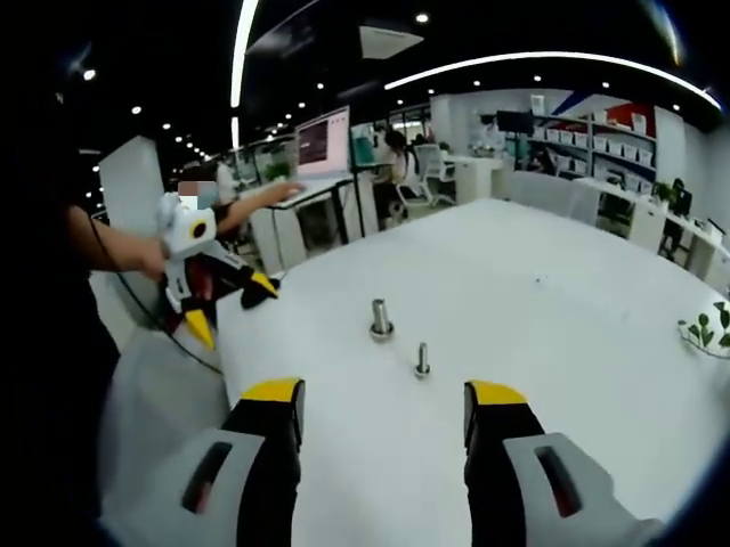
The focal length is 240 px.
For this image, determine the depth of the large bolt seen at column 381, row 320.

34.9 centimeters

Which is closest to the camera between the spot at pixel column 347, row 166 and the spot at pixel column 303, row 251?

the spot at pixel column 347, row 166

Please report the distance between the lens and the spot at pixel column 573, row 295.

36.0 centimeters

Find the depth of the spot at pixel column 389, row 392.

28.0 centimeters

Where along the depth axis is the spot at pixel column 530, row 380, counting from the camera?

24.8 centimeters

